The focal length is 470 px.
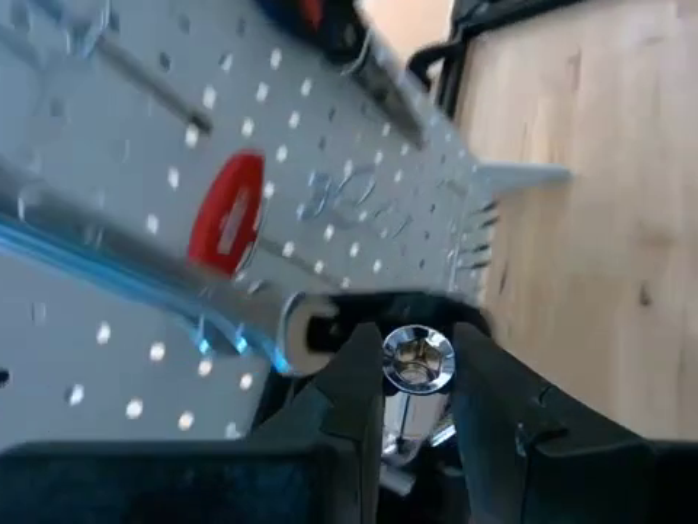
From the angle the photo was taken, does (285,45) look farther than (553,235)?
No

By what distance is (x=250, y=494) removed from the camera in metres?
0.037

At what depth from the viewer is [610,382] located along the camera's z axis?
0.343 metres

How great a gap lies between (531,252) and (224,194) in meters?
0.311

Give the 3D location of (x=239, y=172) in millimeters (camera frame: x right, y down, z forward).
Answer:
(-51, -42, 224)

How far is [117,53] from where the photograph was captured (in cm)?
21.4

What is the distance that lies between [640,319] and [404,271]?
0.615ft

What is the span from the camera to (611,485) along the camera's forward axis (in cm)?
4.1

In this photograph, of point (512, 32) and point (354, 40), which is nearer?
point (354, 40)

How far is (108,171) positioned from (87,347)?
7.4 cm

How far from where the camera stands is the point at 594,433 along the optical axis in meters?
0.058

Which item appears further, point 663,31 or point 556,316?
point 663,31

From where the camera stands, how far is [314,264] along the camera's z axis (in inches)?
11.16

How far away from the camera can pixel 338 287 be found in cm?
29.6

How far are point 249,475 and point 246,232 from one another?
193 mm

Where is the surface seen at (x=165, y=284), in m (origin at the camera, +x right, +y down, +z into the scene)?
(-0.052, 0.007, 0.138)

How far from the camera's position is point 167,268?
13.9 centimetres

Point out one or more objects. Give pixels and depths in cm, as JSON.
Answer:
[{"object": "steel shank", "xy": [83, 255], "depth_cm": 13.8}, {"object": "red handle", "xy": [229, 216], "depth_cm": 21.6}]
